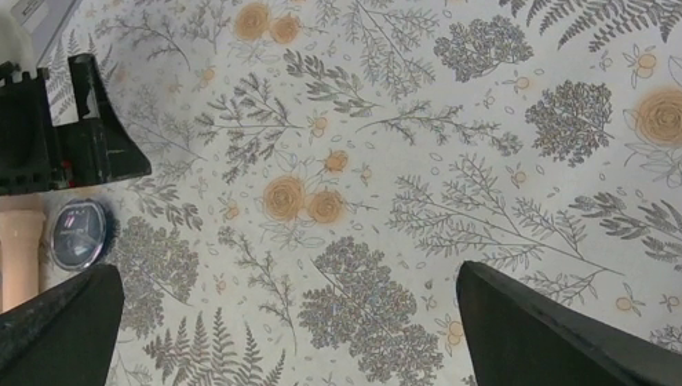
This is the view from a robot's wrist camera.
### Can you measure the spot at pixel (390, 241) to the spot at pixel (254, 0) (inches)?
10.9

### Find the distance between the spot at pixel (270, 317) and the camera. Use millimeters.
488

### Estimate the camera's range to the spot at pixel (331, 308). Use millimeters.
470

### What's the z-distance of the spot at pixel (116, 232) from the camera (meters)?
0.572

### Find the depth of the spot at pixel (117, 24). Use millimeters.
641

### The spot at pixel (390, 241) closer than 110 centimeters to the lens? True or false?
True

